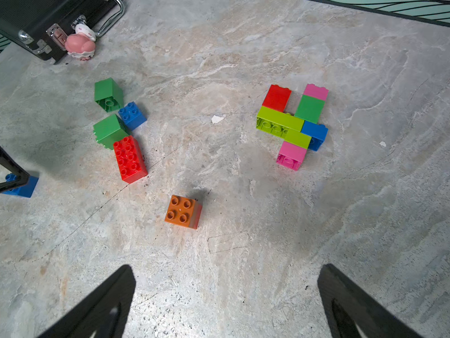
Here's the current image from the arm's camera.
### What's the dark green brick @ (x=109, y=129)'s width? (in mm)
approximately 47 mm

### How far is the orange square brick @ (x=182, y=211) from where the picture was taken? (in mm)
approximately 229 mm

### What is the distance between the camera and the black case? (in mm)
approximately 357 mm

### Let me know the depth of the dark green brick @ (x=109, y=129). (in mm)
approximately 295 mm

